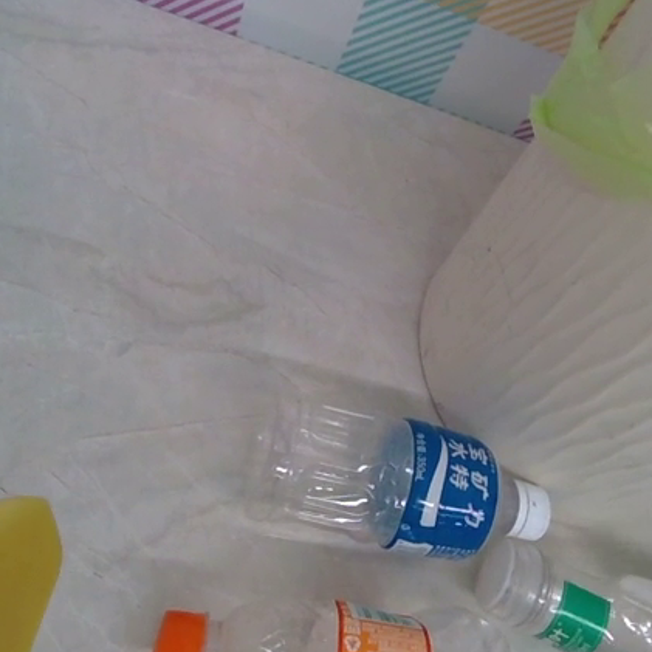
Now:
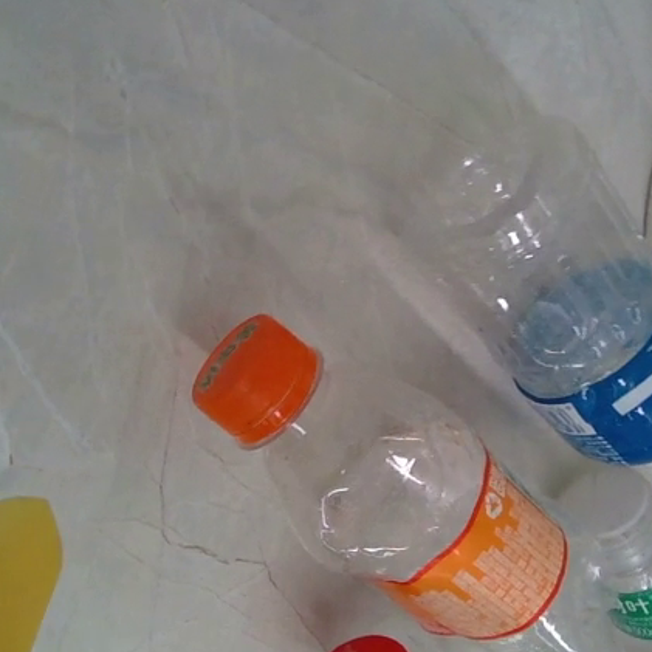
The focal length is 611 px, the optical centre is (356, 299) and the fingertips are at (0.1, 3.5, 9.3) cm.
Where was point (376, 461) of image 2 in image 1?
out of view
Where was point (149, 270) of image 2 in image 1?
[99, 622]
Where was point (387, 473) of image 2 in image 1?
out of view
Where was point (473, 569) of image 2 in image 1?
out of view
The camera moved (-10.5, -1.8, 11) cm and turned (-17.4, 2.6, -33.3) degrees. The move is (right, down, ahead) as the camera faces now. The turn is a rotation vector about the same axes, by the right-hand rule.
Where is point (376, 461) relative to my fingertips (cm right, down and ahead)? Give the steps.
Same point in image 1: out of view, so can't triangulate
Depth by eye ≈ 15.9 cm
Right of the camera = (x − centre x) × depth ÷ focal length = (376 − 356) × 15.9 ÷ 611 = 0.5 cm
Down from the camera = (y − centre y) × depth ÷ focal length = (461 − 299) × 15.9 ÷ 611 = 4.2 cm
From the fingertips = (right, down, depth) − fingertips = (0.5, 4.2, 15.9) − (0.1, 3.5, 9.3) = (0.4, 0.7, 6.6) cm
Between the fingers? no
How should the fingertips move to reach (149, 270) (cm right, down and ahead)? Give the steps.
Same point in image 1: (99, 622)
Lens distortion: small
With the camera's turn undone = (99, 622) rotated by (17.4, -2.6, 33.3) degrees = (6, 240)
Disparity in x = 6 − 149 = -143 px
Pixels from centre = 6 − 356 = -350 px
Depth = (focal length × move right − pixels from centre × move ahead) ÷ disparity = (611 × (-10.5) − (-350) × 11) ÷ (-143) = (-6415.5 − (-3850)) ÷ (-143) = -2565.5 ÷ (-143) = 17.9 cm
Right of the camera = (x − centre x) × depth ÷ focal length = (149 − 356) × 17.9 ÷ 611 = -6.1 cm
Down from the camera = (y − centre y) × depth ÷ focal length = (270 − 299) × 17.9 ÷ 611 = -0.8 cm
From the fingertips = (right, down, depth) − fingertips = (-6.1, -0.8, 17.9) − (0.1, 3.5, 9.3) = (-6.2, -4.3, 8.6) cm
Between the fingers? no
